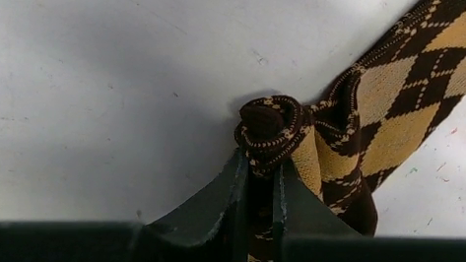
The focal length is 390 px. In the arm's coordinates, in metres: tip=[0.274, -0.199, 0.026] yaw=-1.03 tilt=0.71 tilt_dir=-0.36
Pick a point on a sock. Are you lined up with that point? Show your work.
Sock: pixel (345, 142)
Spot straight below the gripper: (242, 137)
Gap right in the image ~ 0.039 m
Gap up in the image ~ -0.003 m
Image right, in the arm's axes = (cos(yaw), sin(yaw)) = (cos(-1.03), sin(-1.03)) = (0.515, -0.857)
Image up, in the arm's axes = (-sin(yaw), cos(yaw)) = (0.857, 0.515)
Move = gap right * image right + gap up * image up = 0.039 * (0.515, -0.857) + (-0.003) * (0.857, 0.515) = (0.018, -0.035) m
Target = tip + move = (0.274, -0.199) + (0.018, -0.035) = (0.292, -0.234) m
Distance to move = sqrt(0.018**2 + (-0.035)**2) = 0.039 m
Lined up (within 0.02 m)? 0.039 >= 0.02, so no
